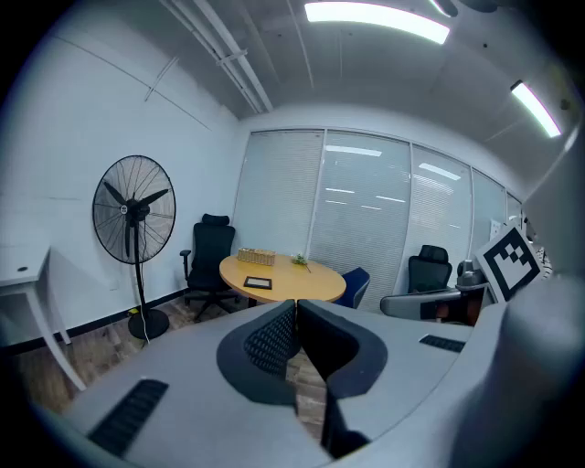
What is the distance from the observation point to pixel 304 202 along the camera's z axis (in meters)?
1.55

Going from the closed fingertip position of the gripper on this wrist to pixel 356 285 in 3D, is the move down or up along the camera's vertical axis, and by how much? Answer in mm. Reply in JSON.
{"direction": "down", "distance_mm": 376}

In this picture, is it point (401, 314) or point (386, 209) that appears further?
point (386, 209)

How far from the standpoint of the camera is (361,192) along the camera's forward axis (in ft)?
4.60

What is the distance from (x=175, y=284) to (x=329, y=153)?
7.840 ft

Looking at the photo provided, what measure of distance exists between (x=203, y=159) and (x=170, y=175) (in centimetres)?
46.3

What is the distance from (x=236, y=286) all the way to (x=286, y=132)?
1.87 meters

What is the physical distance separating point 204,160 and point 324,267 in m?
1.83

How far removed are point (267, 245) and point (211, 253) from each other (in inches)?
26.65

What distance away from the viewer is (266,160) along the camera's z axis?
165.4 centimetres

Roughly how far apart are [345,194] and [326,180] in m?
0.27

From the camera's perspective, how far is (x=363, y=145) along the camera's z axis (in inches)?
54.33

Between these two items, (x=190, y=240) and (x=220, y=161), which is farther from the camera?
(x=220, y=161)

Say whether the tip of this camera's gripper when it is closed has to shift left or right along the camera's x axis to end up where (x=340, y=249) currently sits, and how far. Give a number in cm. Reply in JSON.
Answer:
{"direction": "right", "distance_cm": 50.6}

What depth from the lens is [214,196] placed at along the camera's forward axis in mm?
1640

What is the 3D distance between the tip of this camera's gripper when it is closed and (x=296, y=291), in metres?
0.67

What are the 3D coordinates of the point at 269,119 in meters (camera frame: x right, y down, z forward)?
(-0.349, -1.629, 1.630)

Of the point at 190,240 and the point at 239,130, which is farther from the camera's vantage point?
the point at 239,130

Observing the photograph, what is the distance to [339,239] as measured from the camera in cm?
146.4

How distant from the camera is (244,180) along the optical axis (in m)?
1.72

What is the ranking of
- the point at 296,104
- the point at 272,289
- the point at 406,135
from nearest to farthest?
1. the point at 272,289
2. the point at 406,135
3. the point at 296,104

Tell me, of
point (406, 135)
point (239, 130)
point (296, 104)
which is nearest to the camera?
point (406, 135)

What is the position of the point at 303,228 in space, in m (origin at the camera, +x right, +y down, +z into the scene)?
(0.118, -0.055, 1.559)

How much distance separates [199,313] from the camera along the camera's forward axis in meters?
1.09

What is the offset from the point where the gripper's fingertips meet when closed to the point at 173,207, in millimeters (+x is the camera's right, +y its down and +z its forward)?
(-814, -221, 634)

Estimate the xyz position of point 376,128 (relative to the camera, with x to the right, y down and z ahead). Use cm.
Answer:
(103.1, -130.8, 132.5)

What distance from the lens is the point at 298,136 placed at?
5.114 ft
